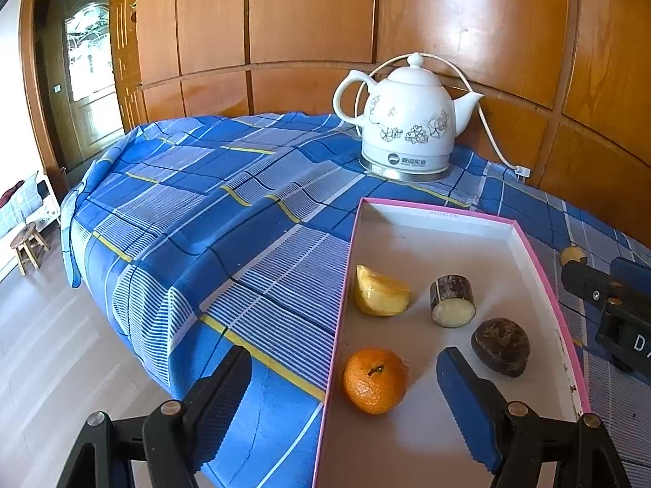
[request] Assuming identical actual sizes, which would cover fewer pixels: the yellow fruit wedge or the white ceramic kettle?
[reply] the white ceramic kettle
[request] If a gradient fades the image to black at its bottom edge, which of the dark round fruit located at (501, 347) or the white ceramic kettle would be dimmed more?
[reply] the dark round fruit
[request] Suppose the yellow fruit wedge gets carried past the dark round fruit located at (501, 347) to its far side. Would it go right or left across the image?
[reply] right
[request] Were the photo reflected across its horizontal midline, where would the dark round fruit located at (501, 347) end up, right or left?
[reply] right
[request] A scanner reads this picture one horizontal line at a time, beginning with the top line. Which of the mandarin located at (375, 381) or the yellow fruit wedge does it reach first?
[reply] the yellow fruit wedge
